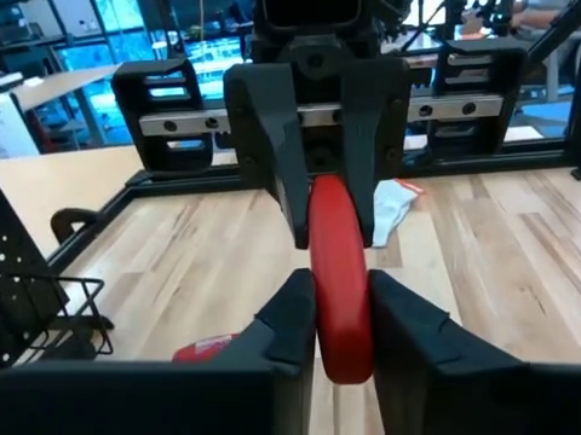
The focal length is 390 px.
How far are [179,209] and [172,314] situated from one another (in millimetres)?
254

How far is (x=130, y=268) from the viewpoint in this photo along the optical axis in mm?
518

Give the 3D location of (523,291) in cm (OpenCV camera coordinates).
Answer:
(22.9, 7.3, 37.6)

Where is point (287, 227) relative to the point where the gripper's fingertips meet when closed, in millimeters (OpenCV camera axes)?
(-17, -6, 438)

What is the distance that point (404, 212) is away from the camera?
1.731 ft

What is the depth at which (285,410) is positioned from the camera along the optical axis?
0.156 feet

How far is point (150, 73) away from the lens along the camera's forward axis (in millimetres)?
170

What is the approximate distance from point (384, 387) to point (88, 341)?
353mm

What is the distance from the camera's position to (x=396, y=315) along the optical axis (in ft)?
0.245

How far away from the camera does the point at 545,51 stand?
1.621 feet

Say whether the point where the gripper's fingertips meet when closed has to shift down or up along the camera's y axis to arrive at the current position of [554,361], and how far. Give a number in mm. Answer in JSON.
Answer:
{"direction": "down", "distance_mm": 97}

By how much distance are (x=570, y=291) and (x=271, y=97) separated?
0.368 metres

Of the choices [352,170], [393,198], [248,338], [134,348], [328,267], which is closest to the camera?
[248,338]

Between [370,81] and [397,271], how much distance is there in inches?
12.26

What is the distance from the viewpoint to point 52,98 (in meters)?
2.885

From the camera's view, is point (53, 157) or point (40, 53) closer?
point (53, 157)

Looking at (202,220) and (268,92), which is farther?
(202,220)

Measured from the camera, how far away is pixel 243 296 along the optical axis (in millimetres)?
437

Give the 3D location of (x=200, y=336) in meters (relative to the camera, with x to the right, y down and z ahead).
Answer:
(-0.090, 0.120, 0.394)

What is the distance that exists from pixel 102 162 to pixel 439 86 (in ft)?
3.028

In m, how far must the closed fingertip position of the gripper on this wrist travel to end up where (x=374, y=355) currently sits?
0.027

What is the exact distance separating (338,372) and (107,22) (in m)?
4.634

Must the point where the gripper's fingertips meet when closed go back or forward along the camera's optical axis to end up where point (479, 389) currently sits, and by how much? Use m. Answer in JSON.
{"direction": "back", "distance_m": 0.065}

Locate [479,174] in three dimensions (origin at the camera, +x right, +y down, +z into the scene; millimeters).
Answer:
(291, -66, 593)

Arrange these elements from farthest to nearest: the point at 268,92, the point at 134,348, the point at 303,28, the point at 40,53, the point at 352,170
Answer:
the point at 40,53 → the point at 134,348 → the point at 303,28 → the point at 268,92 → the point at 352,170

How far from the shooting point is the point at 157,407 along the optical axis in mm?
36

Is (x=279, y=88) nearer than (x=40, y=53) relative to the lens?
Yes
